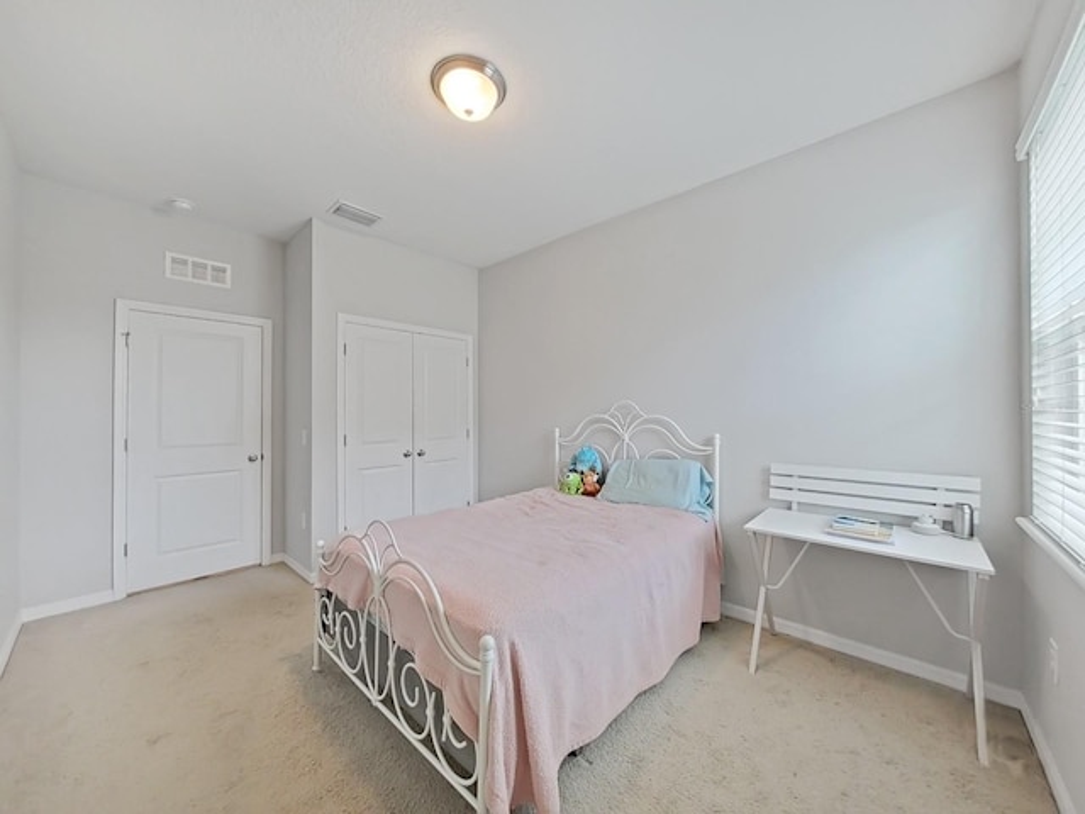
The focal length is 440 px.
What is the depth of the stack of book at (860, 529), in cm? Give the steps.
Edge pixels: (829, 523), (892, 534)
Actual span ≈ 29.2 cm
Span in the image = √((892 - 829)² + (534 - 523)²) = 64 px
Distance = focal length × actual span / span in the image = 440 × 29.2 / 64 = 200.8 cm
